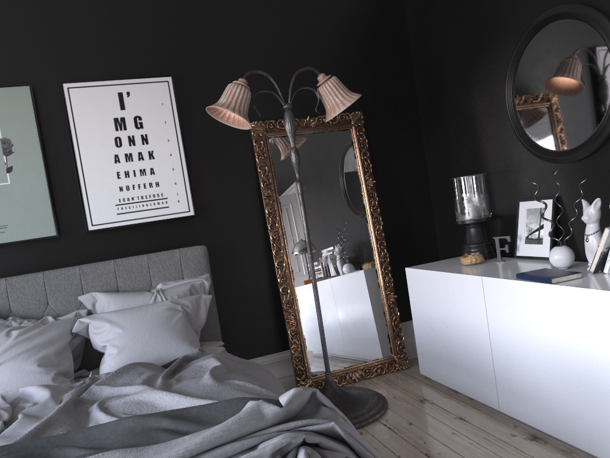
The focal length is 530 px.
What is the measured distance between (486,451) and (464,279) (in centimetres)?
103

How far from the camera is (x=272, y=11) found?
14.0 feet

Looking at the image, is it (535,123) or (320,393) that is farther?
(535,123)

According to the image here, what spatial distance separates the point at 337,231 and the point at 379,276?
53 cm

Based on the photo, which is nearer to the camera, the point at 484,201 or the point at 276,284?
the point at 484,201

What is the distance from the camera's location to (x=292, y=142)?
3622 mm

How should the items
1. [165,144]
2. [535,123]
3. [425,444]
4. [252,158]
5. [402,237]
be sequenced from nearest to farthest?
[425,444]
[535,123]
[165,144]
[252,158]
[402,237]

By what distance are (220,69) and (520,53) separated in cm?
218

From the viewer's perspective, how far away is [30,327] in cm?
323

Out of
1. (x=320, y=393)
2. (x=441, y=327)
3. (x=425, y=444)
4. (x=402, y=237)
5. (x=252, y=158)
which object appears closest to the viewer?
(x=320, y=393)

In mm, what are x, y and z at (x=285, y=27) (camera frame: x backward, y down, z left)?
(-4308, -1731, 158)

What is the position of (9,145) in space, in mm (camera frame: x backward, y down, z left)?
(-3625, -647, 2026)

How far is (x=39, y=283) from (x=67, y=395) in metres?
1.30

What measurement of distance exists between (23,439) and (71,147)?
7.41 feet

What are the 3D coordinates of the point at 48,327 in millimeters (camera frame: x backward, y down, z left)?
(-3260, 543, 1583)

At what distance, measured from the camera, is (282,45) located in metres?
4.30

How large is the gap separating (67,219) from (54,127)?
657 millimetres

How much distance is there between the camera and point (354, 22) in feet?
14.8

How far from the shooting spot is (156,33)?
3983mm

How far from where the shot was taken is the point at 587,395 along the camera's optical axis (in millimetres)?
2571

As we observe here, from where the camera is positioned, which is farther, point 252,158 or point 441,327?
point 252,158

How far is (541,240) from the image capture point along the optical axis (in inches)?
136

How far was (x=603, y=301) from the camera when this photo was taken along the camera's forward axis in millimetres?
2391
